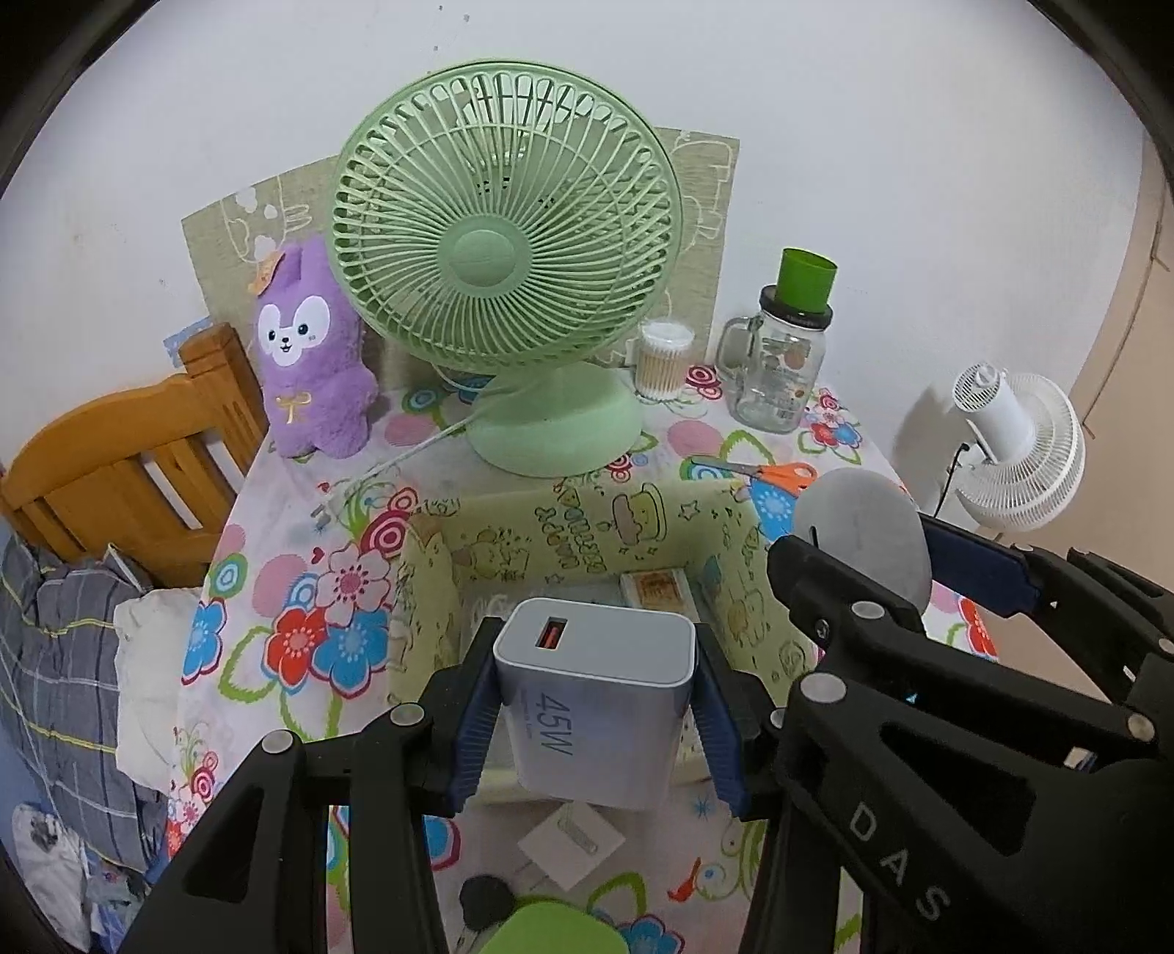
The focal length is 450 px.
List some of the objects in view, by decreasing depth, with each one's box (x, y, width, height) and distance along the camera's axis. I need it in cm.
1. cotton swab container: [635, 320, 60, 81]; 44.4 cm
2. orange scissors: [690, 455, 128, 41]; 40.8 cm
3. glass mason jar mug: [717, 285, 115, 149]; 38.9 cm
4. purple plush toy: [257, 236, 121, 223]; 36.3 cm
5. green round object: [776, 248, 61, 66]; 32.9 cm
6. fabric storage basket: [388, 480, 427, 321]; 27.3 cm
7. white paper card: [519, 802, 105, 89]; 19.6 cm
8. green fan: [328, 62, 354, 415]; 19.5 cm

